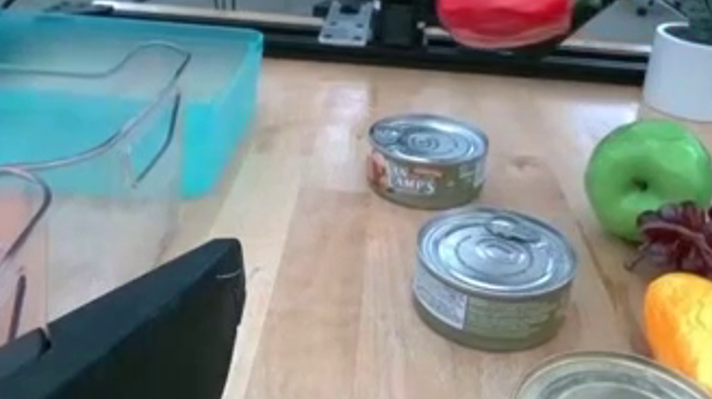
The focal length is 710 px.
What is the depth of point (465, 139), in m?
0.503
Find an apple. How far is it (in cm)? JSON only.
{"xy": [647, 172], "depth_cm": 44.0}
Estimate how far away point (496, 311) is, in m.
0.350
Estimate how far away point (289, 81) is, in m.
0.698
